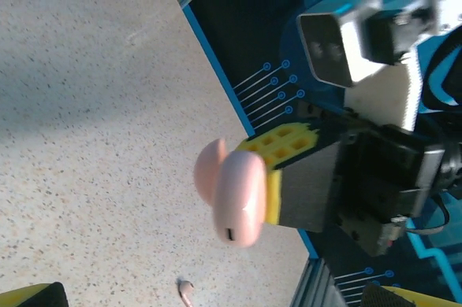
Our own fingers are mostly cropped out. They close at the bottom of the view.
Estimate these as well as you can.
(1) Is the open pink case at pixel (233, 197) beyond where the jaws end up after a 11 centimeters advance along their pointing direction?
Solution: no
